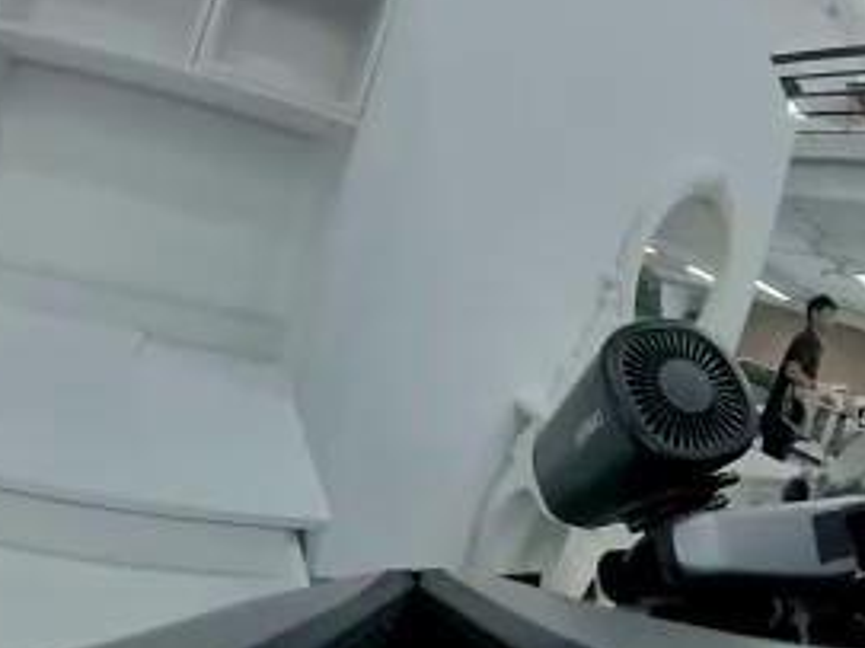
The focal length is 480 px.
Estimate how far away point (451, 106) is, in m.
1.075
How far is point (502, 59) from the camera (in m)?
1.086
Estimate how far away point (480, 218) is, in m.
1.184
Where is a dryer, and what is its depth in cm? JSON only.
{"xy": [646, 422], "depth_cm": 17.6}
